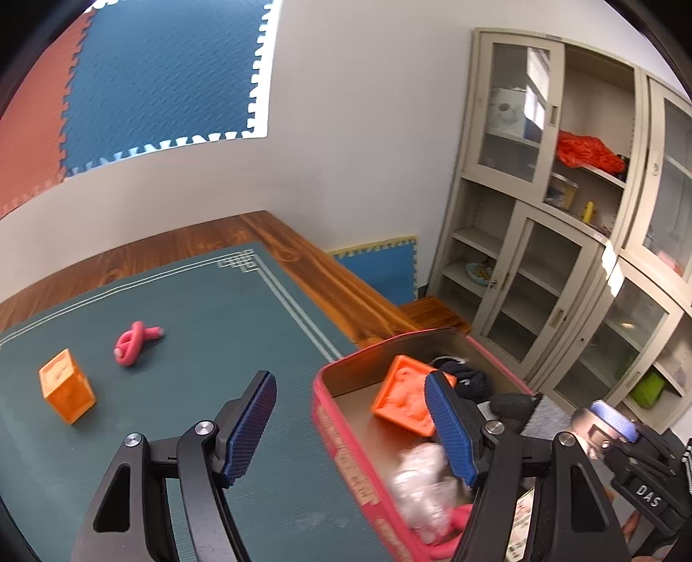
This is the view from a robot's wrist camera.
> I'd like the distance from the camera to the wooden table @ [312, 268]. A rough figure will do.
Maybe 48 centimetres.
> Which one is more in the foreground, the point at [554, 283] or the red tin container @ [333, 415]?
The red tin container @ [333, 415] is closer to the camera.
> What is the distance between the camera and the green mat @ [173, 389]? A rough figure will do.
24 centimetres or so.
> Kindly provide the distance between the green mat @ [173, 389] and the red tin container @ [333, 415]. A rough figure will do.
Straight line: 19 centimetres.
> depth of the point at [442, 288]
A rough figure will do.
That's 164 centimetres.
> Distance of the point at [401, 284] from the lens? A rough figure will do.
Estimated at 130 centimetres.
